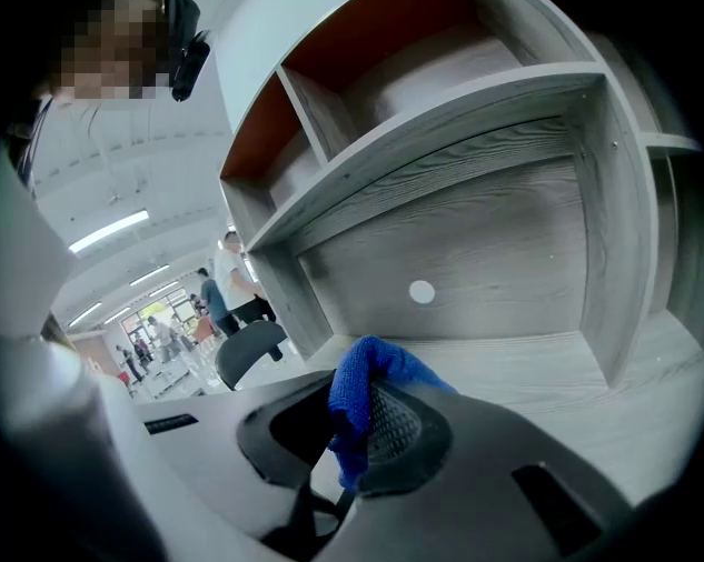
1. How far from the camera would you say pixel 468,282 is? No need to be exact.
The camera sees pixel 468,282 at a depth of 256 millimeters.
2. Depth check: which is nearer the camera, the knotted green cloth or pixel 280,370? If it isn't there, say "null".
null
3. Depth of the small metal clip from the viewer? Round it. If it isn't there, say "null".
null
